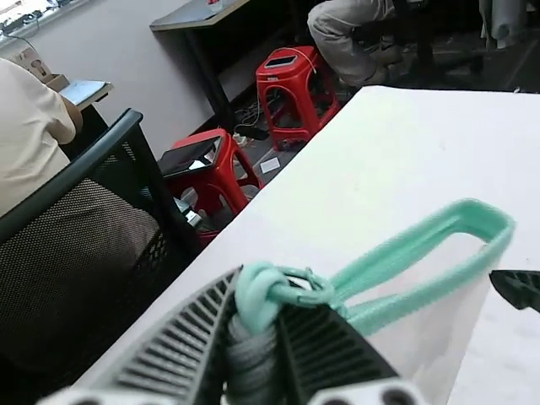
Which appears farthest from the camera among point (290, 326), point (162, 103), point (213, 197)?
point (162, 103)

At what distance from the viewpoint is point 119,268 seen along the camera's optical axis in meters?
0.666

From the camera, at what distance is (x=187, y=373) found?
0.086 m

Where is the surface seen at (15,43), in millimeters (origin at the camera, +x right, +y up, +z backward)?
(-1071, 668, -1591)

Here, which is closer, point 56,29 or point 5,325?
point 5,325

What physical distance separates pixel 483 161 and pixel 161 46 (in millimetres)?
2001

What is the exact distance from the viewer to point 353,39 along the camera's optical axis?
1.660 meters

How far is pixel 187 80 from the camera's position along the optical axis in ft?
7.417

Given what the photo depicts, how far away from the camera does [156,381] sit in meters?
0.083

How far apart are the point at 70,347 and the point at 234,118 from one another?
1897 mm

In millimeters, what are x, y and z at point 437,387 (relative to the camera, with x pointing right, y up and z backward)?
(139, -154, -320)

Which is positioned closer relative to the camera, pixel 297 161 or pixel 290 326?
pixel 290 326

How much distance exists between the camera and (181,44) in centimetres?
218.6

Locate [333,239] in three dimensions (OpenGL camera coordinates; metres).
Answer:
(0.081, -0.047, -0.494)

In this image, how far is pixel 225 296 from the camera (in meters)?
0.110

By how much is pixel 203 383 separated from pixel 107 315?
2.159ft

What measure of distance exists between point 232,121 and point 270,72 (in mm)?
548

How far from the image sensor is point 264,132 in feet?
7.041

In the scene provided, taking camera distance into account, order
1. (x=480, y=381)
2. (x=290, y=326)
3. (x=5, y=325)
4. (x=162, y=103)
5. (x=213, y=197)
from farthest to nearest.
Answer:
1. (x=162, y=103)
2. (x=213, y=197)
3. (x=5, y=325)
4. (x=480, y=381)
5. (x=290, y=326)

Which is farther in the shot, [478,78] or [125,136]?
[478,78]

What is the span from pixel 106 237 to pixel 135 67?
1665 mm

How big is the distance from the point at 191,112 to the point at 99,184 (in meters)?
1.798

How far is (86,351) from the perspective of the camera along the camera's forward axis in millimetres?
642
